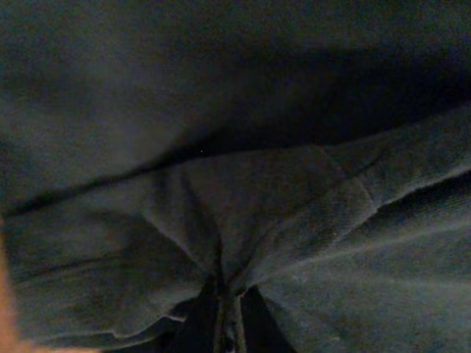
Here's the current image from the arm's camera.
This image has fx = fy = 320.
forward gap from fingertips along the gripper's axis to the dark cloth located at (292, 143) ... 3.0 centimeters
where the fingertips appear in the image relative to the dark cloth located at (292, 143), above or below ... below
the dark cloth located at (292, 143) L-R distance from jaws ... right 2.1 centimeters
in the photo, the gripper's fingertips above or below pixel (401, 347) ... above
